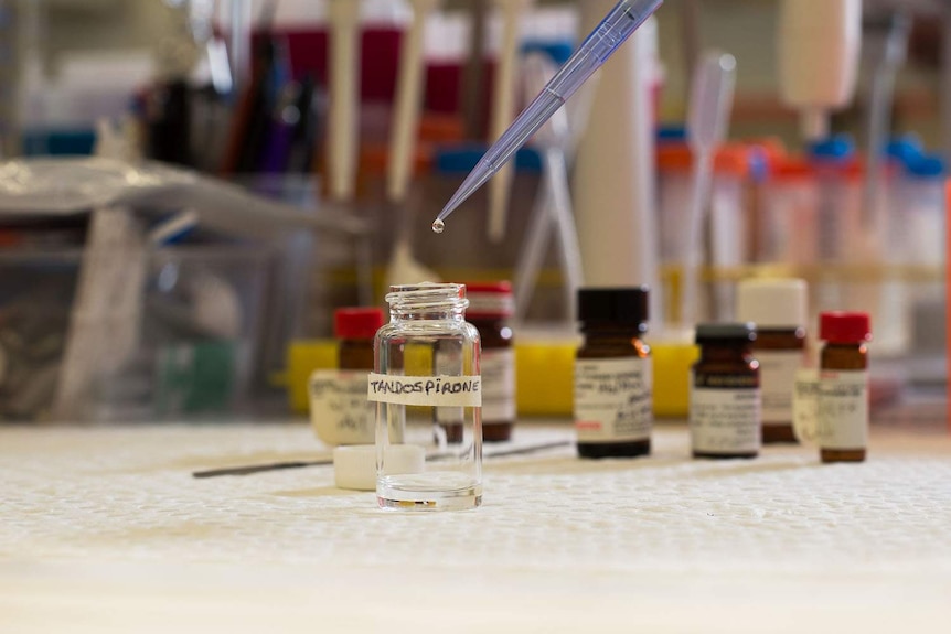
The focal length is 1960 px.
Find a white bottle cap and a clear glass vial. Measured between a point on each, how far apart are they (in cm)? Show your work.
White bottle cap: at (365, 464), depth ≈ 53.5 cm
Clear glass vial: at (428, 400), depth ≈ 51.2 cm
Offset across the image ≈ 2.6 cm
Depth offset = 53.5 - 51.2 = 2.3 cm
Straight-line distance = √(offset across the image² + depth offset²) = √(2.6² + 2.3²) = 3.5 cm
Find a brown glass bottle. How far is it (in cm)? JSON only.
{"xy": [612, 374], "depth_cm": 58.5}
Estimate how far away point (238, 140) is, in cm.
82.7
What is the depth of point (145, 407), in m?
0.737
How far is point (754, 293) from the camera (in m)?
0.640
